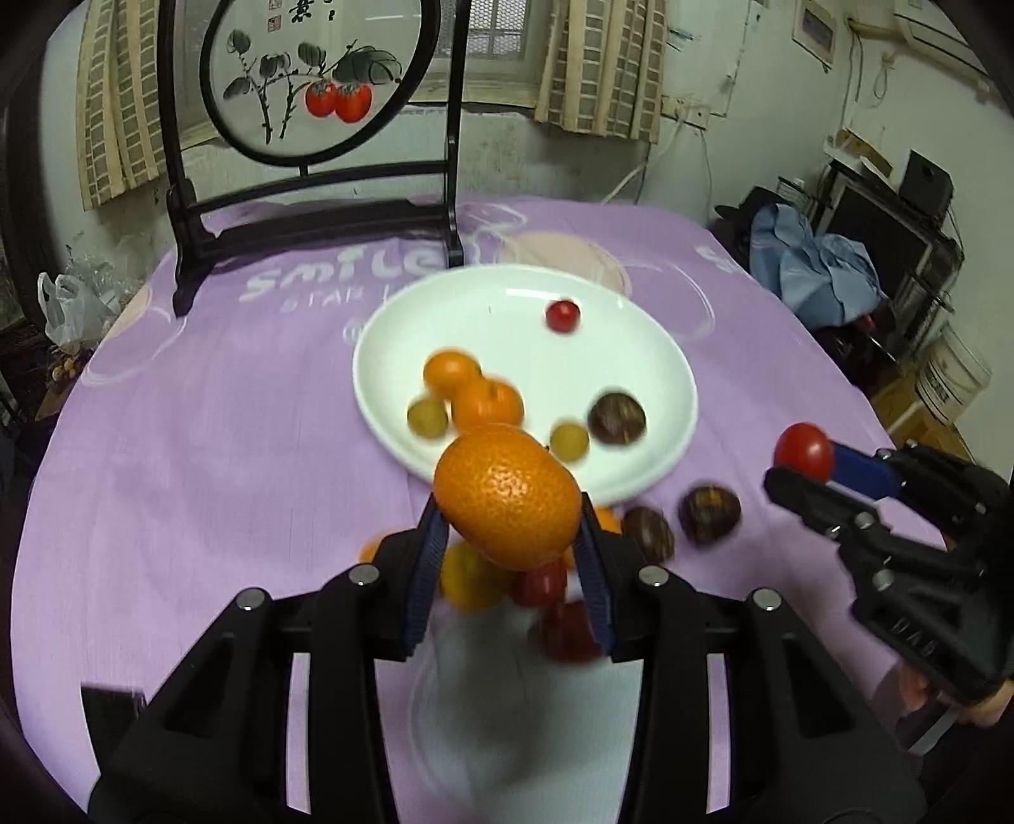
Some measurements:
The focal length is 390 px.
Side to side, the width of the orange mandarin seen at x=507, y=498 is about 4 centimeters.
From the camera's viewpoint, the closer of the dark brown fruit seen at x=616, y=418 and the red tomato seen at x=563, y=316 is the dark brown fruit.
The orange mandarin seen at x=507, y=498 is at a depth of 9 centimeters.
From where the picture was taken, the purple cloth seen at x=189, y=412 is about 24 centimeters away.
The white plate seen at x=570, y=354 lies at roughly 33 centimeters from the camera.
